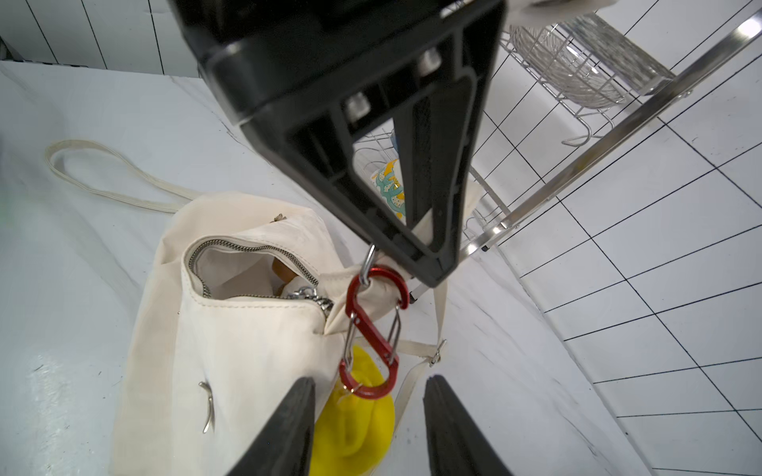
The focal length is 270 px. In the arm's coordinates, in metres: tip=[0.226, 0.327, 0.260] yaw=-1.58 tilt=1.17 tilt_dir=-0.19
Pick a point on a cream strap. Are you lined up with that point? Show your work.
Cream strap: at (178, 190)
Where the gripper would land if it went straight down: (279, 436)
Error right in the image ~ -0.191 m
Error up in the image ~ 0.254 m
Image right, in the arm's axes = (cos(yaw), sin(yaw)) = (cos(-1.58), sin(-1.58)) = (-0.009, -1.000)
Image up, in the arm's axes = (-sin(yaw), cos(yaw)) = (1.000, -0.009)
Move = error right * image right + error up * image up = -0.191 * (-0.009, -1.000) + 0.254 * (1.000, -0.009) = (0.256, 0.189) m
New position = tip + move = (0.226, 0.327) + (0.256, 0.189) = (0.482, 0.516) m
Distance to move = sqrt(0.256**2 + 0.189**2) = 0.318 m
Lined up (within 0.02 m)? 0.318 >= 0.02, so no
